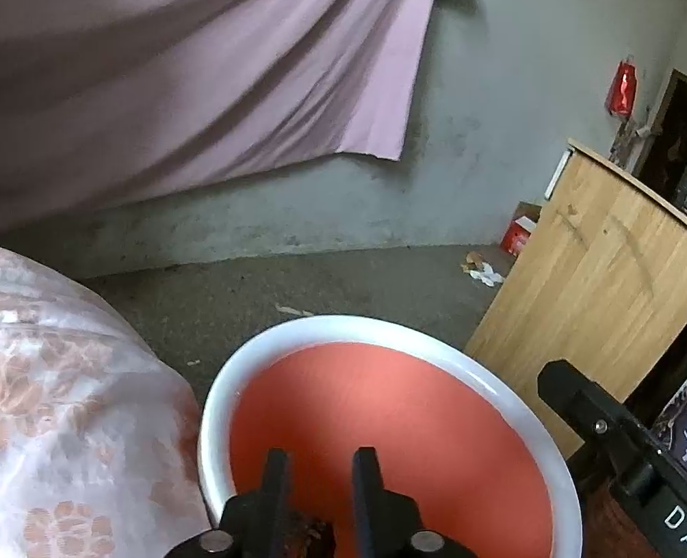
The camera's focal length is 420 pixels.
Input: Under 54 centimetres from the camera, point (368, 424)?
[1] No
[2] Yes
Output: [2]
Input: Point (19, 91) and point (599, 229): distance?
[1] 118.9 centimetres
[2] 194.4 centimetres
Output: [1]
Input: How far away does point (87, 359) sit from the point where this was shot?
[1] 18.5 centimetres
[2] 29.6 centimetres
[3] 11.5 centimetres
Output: [1]
